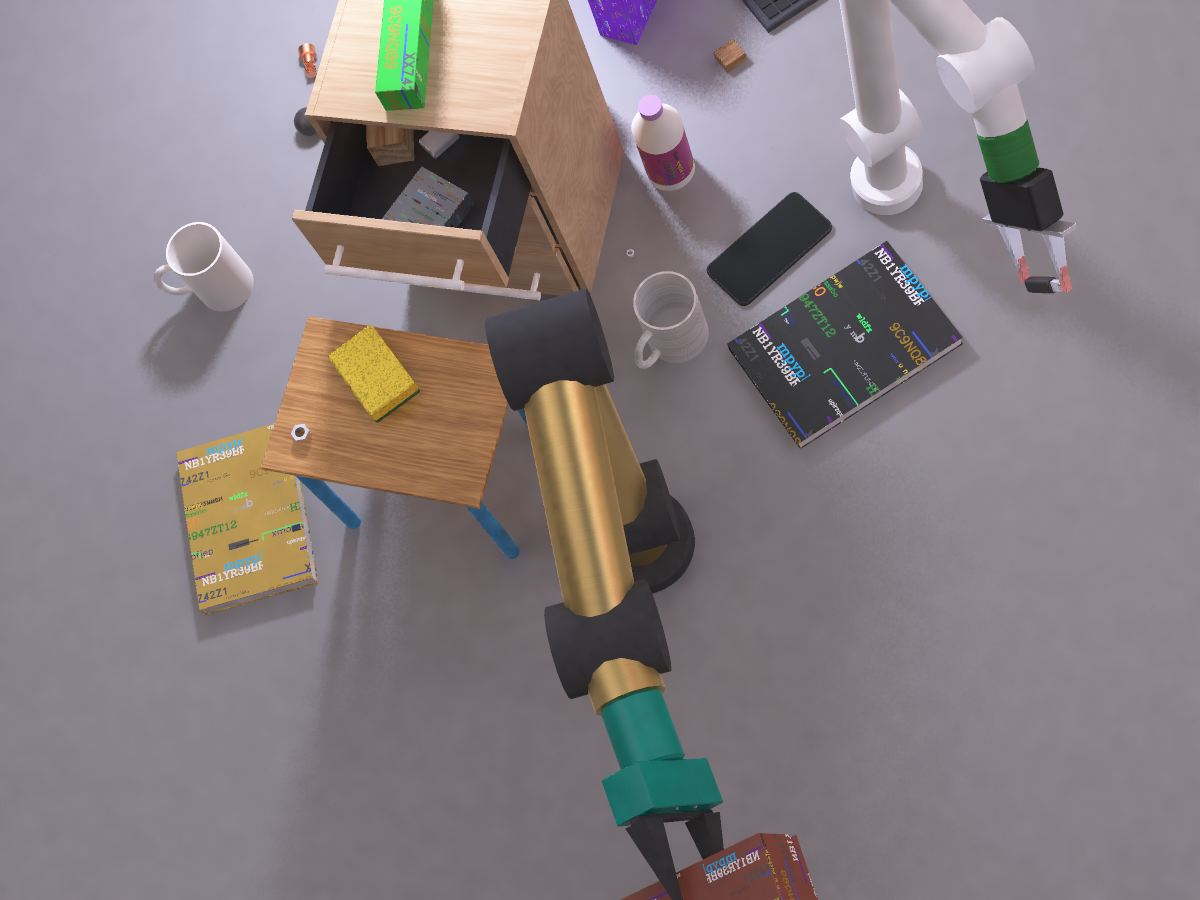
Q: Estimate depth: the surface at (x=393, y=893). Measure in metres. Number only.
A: 2.25
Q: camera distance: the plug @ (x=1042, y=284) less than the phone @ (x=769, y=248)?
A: yes
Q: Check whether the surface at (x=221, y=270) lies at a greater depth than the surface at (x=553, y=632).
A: yes
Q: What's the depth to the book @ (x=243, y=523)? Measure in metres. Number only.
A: 2.43
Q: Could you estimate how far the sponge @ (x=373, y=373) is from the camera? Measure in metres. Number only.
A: 2.18
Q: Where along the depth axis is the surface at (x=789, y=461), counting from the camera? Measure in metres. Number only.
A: 2.34
